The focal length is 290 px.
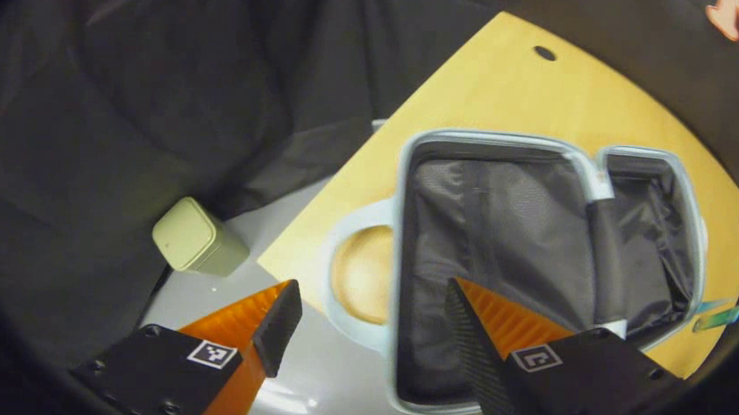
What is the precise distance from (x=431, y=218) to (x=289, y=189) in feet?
2.776

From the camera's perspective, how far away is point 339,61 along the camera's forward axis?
0.751m

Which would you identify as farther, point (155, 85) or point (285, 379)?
point (285, 379)

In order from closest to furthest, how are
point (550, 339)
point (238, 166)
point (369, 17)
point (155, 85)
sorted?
point (550, 339)
point (155, 85)
point (369, 17)
point (238, 166)

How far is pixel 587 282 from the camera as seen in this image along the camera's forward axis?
0.219 meters

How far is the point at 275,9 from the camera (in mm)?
459

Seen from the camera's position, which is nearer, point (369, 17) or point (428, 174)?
point (428, 174)

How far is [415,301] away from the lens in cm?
22.6

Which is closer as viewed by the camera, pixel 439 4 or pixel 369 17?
pixel 439 4

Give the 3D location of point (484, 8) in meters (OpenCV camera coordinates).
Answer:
(0.304, -0.583, 0.529)

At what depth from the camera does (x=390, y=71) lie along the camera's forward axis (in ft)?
2.953

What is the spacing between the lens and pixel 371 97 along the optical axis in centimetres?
103.5

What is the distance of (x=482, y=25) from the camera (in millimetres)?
594

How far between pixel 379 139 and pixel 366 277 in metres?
0.187

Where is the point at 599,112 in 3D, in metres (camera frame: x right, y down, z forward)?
(0.424, -0.180, 0.370)

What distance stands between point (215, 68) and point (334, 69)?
408 millimetres

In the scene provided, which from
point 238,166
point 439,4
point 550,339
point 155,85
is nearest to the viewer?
point 550,339

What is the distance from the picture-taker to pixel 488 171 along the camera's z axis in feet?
0.903

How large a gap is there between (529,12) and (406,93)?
0.604 meters

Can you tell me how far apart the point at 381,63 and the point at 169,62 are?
2.345 feet

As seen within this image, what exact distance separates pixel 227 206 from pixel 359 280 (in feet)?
2.723

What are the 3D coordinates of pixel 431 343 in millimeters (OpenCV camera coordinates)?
(50, 131, 212)

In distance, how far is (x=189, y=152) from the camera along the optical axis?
0.594m
